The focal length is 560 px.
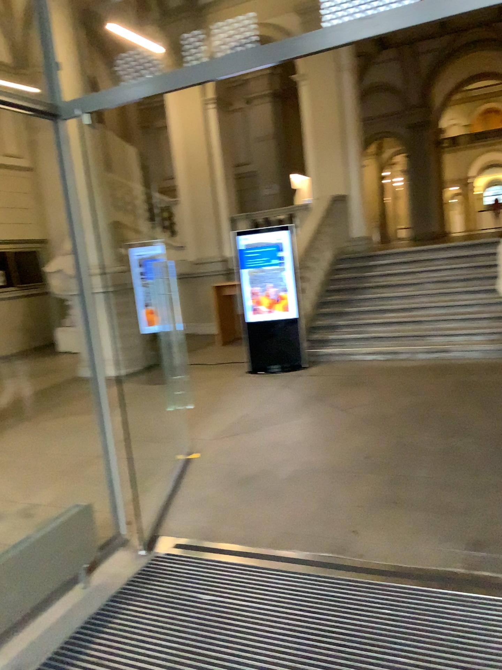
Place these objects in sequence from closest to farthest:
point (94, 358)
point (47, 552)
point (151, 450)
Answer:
point (47, 552) → point (94, 358) → point (151, 450)

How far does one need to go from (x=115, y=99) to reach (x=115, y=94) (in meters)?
0.02

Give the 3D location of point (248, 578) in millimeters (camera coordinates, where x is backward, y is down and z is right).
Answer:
(-2604, 1147, -17)

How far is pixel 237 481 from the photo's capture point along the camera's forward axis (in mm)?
3730

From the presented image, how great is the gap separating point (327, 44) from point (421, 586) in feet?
7.61

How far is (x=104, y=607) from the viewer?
2506mm

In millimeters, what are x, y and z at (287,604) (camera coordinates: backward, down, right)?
(-2379, 1160, 152)

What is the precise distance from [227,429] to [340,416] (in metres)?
0.99

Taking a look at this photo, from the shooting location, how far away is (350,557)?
268 centimetres

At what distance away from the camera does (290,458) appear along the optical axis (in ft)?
13.3

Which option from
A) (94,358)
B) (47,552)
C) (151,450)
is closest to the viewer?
(47,552)

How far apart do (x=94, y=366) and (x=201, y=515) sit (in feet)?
3.62

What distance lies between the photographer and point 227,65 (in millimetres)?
2447

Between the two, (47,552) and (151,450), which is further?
(151,450)

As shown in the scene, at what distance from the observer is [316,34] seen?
2285mm

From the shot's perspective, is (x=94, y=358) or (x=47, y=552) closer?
(x=47, y=552)

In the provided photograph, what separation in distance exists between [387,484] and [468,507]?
528mm

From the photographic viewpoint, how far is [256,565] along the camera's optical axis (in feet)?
8.87

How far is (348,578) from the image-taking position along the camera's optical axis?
2523 millimetres

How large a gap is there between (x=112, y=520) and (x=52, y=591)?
25.7 inches

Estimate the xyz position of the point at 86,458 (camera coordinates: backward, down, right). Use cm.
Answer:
(-448, 101, -134)

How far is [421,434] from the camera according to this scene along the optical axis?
420 centimetres
